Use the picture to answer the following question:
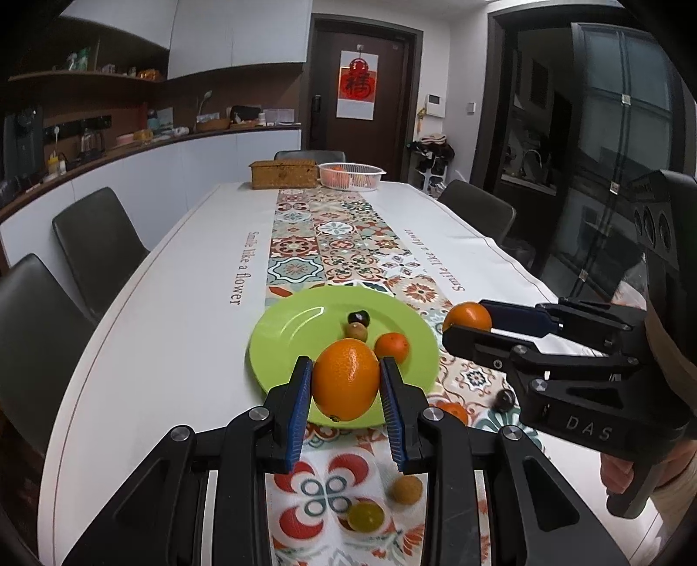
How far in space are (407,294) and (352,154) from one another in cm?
219.1

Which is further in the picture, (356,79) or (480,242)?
(356,79)

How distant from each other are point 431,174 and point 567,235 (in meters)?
1.240

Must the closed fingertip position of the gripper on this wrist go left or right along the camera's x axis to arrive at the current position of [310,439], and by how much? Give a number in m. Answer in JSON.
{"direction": "left", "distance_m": 0.033}

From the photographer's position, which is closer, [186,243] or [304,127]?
[186,243]

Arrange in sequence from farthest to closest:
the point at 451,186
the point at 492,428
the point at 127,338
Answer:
1. the point at 451,186
2. the point at 127,338
3. the point at 492,428

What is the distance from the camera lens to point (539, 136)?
1979 millimetres

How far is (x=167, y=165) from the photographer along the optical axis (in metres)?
1.272

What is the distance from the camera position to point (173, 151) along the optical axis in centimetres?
132.3

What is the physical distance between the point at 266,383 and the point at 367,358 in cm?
16.9

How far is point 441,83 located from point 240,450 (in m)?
2.694

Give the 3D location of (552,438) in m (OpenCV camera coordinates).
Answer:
(0.245, 0.169, 0.212)

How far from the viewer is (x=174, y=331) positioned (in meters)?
0.318

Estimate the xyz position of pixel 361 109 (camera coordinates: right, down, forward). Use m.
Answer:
(0.145, -1.652, 1.956)

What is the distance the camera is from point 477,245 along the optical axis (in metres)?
0.636

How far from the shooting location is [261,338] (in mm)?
298

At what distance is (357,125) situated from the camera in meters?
2.044

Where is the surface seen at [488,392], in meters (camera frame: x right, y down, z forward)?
(0.172, 0.116, 0.275)

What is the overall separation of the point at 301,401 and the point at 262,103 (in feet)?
7.402

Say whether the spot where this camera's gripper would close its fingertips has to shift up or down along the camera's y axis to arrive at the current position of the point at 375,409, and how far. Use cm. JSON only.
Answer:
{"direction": "down", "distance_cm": 7.3}

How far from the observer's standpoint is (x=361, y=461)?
0.209 m

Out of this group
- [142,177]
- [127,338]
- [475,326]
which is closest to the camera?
[475,326]

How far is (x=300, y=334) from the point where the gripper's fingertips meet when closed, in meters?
0.206

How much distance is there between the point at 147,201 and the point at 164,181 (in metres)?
0.257

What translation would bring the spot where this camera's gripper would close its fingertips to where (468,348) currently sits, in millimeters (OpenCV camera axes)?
(66, -7, 0)

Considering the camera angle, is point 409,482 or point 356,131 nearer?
point 409,482

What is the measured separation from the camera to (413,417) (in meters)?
0.080
